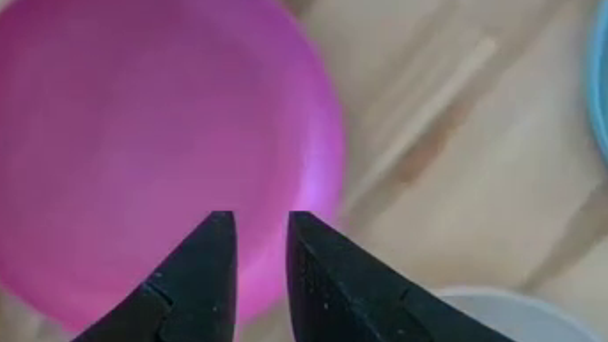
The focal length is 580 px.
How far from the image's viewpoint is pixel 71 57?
0.893ft

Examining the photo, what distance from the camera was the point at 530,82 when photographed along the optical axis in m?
0.32

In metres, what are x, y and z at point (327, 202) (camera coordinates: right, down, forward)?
(0.010, 0.016, 0.292)

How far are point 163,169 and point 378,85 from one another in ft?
0.40

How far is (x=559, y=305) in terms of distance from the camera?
35.1 cm

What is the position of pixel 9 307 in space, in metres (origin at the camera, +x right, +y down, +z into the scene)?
(-0.162, 0.076, 0.300)

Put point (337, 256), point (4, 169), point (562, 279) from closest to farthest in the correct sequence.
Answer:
point (337, 256) < point (4, 169) < point (562, 279)

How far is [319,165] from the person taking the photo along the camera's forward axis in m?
0.29

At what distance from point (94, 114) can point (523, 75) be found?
8.88 inches

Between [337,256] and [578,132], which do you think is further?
[578,132]

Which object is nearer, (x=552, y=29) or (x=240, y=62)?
(x=240, y=62)

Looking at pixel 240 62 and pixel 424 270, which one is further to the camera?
pixel 424 270

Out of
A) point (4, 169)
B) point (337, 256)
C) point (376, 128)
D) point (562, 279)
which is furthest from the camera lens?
point (562, 279)

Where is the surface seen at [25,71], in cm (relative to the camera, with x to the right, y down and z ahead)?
(-13.8, -4.9, 26.6)

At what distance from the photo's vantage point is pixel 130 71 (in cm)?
28.1

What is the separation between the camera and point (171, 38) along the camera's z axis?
280 millimetres

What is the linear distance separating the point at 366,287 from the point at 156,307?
0.089ft

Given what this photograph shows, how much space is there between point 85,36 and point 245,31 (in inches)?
3.14

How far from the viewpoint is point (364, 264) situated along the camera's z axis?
0.09m

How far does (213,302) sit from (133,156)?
235 millimetres

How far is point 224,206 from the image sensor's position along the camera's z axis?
0.30 meters

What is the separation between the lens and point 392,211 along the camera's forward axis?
32.3 cm

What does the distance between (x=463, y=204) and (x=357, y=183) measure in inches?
2.35
